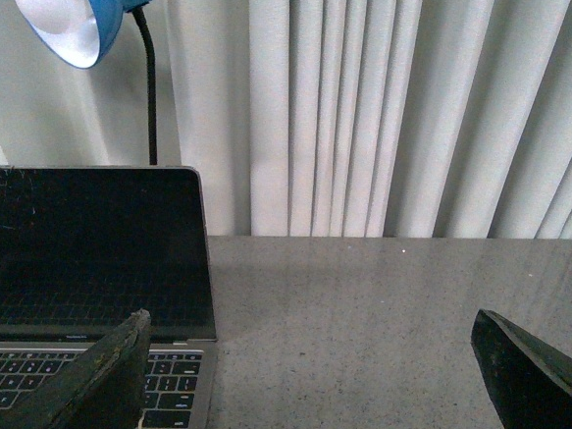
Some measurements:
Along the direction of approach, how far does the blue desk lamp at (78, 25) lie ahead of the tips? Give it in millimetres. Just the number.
326

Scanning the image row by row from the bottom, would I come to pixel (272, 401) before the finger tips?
yes

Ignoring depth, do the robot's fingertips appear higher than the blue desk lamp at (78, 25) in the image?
no

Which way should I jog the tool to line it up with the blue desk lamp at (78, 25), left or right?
left

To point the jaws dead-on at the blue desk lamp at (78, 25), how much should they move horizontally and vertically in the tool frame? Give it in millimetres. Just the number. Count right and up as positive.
(-189, 58)

